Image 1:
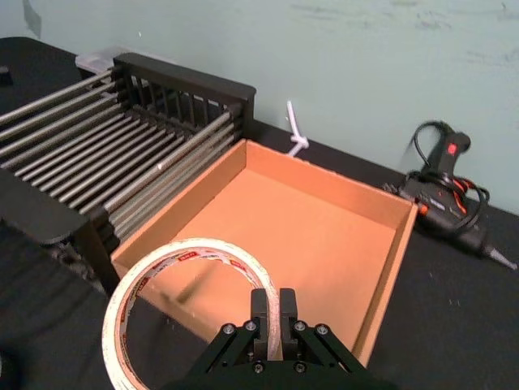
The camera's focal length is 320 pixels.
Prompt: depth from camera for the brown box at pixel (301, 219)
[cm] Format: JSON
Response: {"result_cm": 33.7}

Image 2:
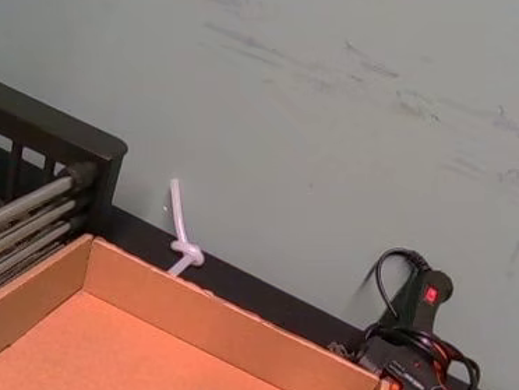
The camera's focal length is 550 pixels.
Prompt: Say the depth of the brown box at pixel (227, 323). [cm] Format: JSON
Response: {"result_cm": 32.4}

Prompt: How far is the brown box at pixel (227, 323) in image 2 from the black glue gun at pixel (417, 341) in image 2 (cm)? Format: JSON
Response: {"result_cm": 11.8}

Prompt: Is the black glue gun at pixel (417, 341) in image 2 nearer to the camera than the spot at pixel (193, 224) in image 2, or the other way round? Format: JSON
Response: {"result": "black glue gun at pixel (417, 341) in image 2"}

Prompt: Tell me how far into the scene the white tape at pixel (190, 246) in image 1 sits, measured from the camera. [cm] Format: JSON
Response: {"result_cm": 19.2}

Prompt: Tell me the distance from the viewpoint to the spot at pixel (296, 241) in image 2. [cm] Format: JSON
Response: {"result_cm": 41.5}

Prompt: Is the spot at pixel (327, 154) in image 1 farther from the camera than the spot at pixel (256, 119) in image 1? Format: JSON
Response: {"result": false}

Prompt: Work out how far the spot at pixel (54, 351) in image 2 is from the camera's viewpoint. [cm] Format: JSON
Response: {"result_cm": 29.8}

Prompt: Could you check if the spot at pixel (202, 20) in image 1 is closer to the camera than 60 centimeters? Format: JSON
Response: {"result": true}

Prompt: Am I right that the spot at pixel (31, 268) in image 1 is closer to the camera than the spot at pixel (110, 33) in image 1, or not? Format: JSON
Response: {"result": true}

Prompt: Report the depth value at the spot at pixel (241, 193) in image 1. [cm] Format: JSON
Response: {"result_cm": 36.3}

